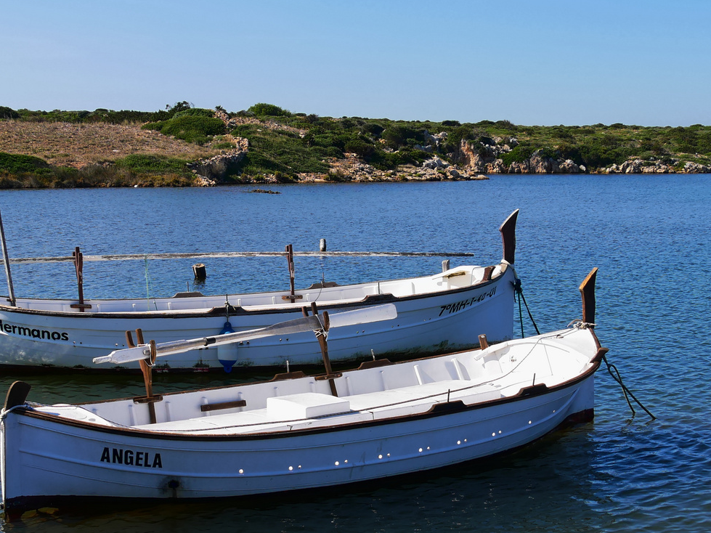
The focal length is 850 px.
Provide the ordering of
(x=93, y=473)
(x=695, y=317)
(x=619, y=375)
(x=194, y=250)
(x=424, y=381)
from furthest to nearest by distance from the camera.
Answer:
(x=194, y=250) → (x=695, y=317) → (x=619, y=375) → (x=424, y=381) → (x=93, y=473)

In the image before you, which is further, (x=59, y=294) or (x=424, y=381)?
(x=59, y=294)

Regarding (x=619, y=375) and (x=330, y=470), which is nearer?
(x=330, y=470)

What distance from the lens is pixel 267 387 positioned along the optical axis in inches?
634

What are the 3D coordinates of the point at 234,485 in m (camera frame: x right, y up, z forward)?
(-1.96, -3.57, 13.65)

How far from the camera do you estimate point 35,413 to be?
12.5m

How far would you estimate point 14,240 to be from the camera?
47.1m

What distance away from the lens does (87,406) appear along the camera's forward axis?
1435 centimetres

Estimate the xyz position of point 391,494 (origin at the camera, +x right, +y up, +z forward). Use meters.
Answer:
(0.62, -3.90, 14.40)

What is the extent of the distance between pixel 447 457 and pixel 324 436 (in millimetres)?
2582

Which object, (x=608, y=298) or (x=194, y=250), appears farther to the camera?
(x=194, y=250)

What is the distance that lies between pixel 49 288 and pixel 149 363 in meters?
19.7

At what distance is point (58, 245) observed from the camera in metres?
45.2

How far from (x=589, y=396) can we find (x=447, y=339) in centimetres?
716

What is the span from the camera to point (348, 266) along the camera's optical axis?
1565 inches

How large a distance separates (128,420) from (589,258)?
31.6 m

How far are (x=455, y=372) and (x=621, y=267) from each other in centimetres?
2337

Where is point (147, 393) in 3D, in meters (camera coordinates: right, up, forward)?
(-3.62, -2.22, 14.63)

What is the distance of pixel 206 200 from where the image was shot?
7614cm

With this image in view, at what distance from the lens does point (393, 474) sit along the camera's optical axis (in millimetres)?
14630

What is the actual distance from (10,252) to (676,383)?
110ft

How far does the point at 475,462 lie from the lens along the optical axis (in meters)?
15.6

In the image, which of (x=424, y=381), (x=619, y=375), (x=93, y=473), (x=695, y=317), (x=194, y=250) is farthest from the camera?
(x=194, y=250)
